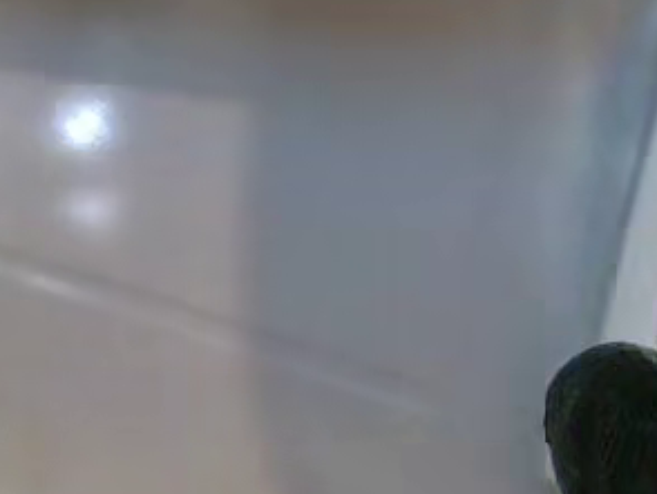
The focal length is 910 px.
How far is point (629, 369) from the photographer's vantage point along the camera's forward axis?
0.095 metres

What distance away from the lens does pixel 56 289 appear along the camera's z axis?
345 mm

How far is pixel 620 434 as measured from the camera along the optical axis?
3.59 inches

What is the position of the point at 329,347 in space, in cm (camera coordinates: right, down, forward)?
(0.0, 3.2, 28.7)

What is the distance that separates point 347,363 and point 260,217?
0.053 metres

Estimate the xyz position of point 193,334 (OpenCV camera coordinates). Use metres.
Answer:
(-0.048, 0.031, 0.315)

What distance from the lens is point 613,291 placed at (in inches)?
9.43

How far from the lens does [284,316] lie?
0.959 ft

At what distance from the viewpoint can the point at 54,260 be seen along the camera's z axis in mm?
341

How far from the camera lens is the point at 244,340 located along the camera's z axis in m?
0.303

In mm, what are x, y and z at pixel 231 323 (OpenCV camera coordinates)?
(-33, 26, 304)

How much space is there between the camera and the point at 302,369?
0.964ft

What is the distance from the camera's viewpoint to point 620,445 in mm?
91
